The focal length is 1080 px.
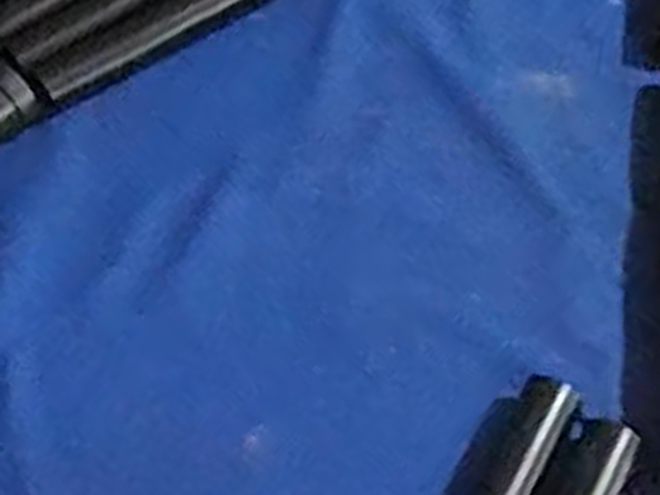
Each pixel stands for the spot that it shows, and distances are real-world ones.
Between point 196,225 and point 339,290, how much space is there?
76 mm

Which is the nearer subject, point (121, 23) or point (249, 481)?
point (249, 481)

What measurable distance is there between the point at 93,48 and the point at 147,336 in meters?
0.166

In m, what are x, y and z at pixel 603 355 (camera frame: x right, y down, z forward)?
(0.117, 0.045, 0.482)

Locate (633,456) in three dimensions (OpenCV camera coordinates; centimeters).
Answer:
(12.1, 8.2, 45.1)

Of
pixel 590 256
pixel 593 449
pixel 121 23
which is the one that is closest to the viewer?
pixel 593 449

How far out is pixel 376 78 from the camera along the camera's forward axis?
1.867 feet

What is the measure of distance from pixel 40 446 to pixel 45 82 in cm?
19.2

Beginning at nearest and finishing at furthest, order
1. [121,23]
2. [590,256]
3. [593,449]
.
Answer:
[593,449] < [590,256] < [121,23]

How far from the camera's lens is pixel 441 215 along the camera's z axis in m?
0.529

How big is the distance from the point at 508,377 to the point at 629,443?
0.057 m

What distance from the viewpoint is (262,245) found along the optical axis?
518 millimetres

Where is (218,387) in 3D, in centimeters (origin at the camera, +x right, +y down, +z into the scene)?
(-4.9, 6.1, 48.3)

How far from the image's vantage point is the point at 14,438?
461 mm

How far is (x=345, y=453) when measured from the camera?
1.546ft

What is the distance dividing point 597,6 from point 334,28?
143mm

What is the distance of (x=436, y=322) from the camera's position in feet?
1.643

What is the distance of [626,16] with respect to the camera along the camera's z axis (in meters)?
0.581

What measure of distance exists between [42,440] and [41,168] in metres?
0.139

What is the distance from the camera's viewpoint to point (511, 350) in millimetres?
490

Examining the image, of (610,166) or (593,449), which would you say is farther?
(610,166)

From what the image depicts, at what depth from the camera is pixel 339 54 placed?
0.576 meters
